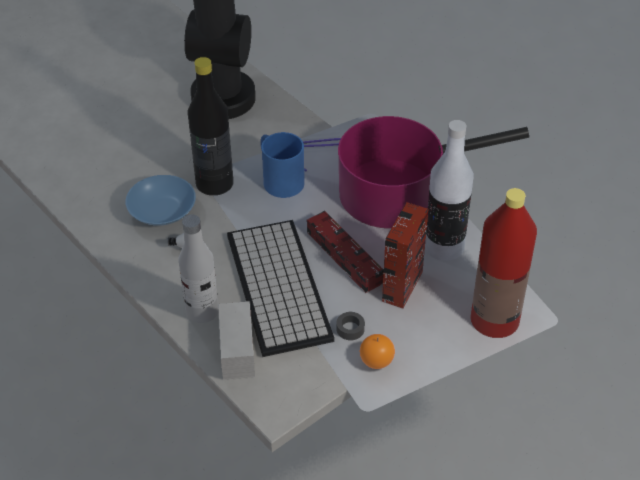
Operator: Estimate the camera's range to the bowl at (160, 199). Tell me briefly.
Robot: 2.26 meters, roughly.
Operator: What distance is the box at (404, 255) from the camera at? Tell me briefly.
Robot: Somewhere near 1.97 meters.
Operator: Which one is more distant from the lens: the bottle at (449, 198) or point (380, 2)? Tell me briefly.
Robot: Farther: point (380, 2)
